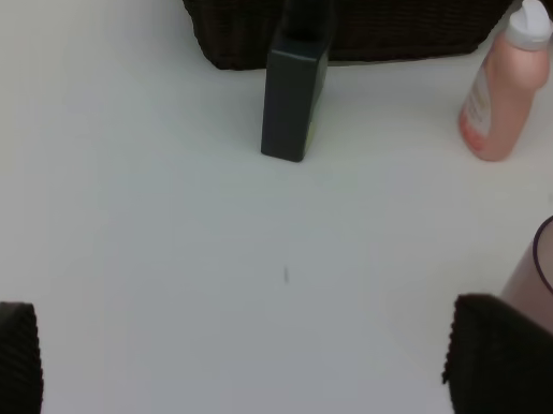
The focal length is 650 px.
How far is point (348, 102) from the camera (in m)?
0.527
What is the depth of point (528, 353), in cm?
9.1
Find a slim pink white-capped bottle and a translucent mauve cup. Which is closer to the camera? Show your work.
Slim pink white-capped bottle: pixel (514, 70), depth ≈ 42.5 cm
Translucent mauve cup: pixel (534, 291), depth ≈ 32.9 cm
Compare the depths: 32.9 < 42.5
Closer to the camera: translucent mauve cup
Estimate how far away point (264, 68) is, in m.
0.549
